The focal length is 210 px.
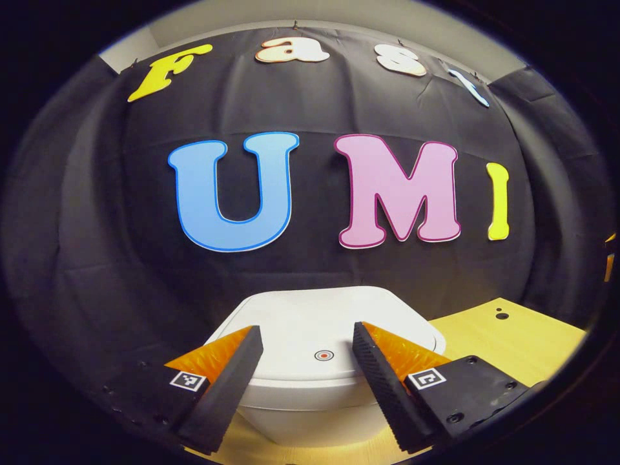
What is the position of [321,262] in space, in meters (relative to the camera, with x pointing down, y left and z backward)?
(0.084, -0.028, -0.504)

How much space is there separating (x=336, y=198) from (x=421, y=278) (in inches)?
13.90

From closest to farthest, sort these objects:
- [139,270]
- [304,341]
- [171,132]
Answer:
[304,341], [171,132], [139,270]

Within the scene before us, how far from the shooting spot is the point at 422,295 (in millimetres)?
533

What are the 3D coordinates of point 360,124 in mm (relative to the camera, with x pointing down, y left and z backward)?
(-306, -125, -441)

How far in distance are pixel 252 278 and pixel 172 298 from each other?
299 millimetres

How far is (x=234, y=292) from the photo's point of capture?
511 mm

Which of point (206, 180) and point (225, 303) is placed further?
point (225, 303)

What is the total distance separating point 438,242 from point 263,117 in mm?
590

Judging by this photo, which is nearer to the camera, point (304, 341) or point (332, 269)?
point (304, 341)

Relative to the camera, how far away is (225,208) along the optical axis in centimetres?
45.8

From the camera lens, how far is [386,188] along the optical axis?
0.464 metres

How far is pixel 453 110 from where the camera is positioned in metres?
0.431

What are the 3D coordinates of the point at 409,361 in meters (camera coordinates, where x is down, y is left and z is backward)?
(0.077, -0.053, -0.079)

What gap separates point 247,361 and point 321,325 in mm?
100

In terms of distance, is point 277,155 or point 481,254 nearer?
point 277,155

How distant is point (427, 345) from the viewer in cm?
12.6

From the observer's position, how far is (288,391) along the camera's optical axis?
98 mm

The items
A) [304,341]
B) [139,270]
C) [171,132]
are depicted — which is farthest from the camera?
[139,270]

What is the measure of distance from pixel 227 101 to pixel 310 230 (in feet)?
1.480

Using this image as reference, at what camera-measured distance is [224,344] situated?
10.6cm

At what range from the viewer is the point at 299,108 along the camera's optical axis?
0.429 m

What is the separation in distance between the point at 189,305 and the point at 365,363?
60.7cm
